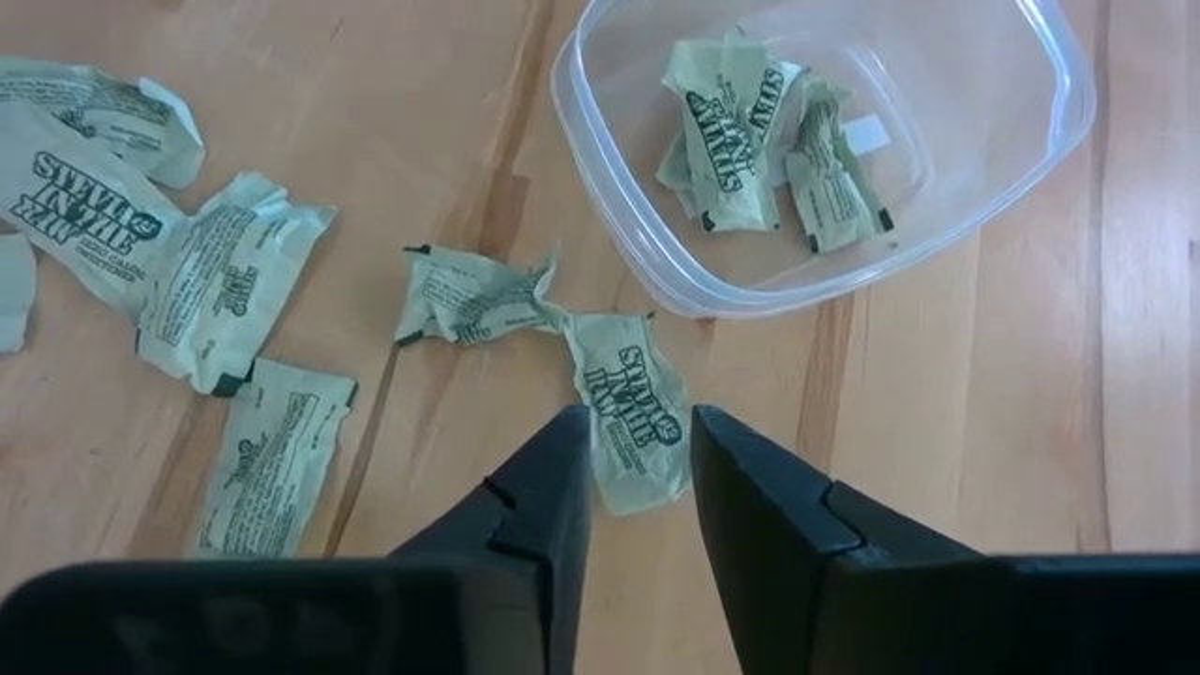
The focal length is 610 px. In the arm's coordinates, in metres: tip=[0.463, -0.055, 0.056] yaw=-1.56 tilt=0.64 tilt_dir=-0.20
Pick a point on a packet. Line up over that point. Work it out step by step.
Packet: pixel (630, 422)
Going straight down, the gripper lands at: (602, 458)
Offset right in the picture ≈ 0.007 m
Offset up in the picture ≈ 0.010 m
Picture right, in the arm's axes = (cos(yaw), sin(yaw)) = (cos(-1.56), sin(-1.56)) = (0.011, -1.000)
Picture up, in the arm's axes = (-sin(yaw), cos(yaw)) = (1.000, 0.011)
Move = offset right × picture right + offset up × picture up = 0.007 × (0.011, -1.000) + 0.010 × (1.000, 0.011) = (0.010, -0.007) m
New position = tip + move = (0.463, -0.055) + (0.010, -0.007) = (0.473, -0.062) m
Length of the move = √(0.010² + (-0.007)²) = 0.012 m
Already lined up (within 0.02 m)? 0.012 < 0.02, so yes
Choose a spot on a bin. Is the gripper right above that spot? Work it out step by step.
Bin: pixel (975, 141)
Going straight down, the gripper lands at: (602, 458)
Offset right in the picture ≈ 0.135 m
Offset up in the picture ≈ 0.112 m
Picture right, in the arm's axes = (cos(yaw), sin(yaw)) = (cos(-1.56), sin(-1.56)) = (0.011, -1.000)
Picture up, in the arm's axes = (-sin(yaw), cos(yaw)) = (1.000, 0.011)
Move = offset right × picture right + offset up × picture up = 0.135 × (0.011, -1.000) + 0.112 × (1.000, 0.011) = (0.113, -0.134) m
New position = tip + move = (0.463, -0.055) + (0.113, -0.134) = (0.576, -0.189) m
Length of the move = √(0.113² + (-0.134)²) = 0.175 m
Lined up (within 0.02 m)? 0.175 ≥ 0.02, so no
